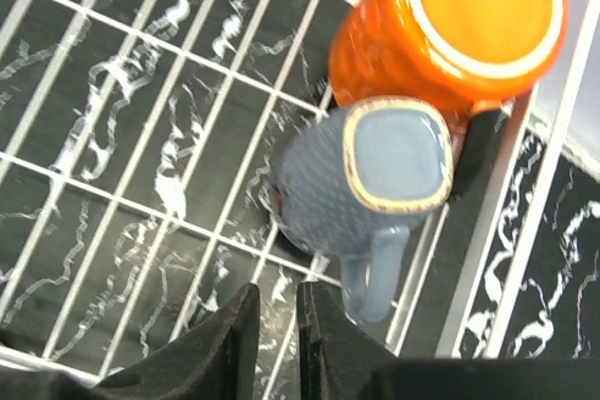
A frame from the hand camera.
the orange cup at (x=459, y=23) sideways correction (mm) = 71 to the right
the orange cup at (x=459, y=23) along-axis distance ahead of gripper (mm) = 102
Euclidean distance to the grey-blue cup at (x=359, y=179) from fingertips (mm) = 51
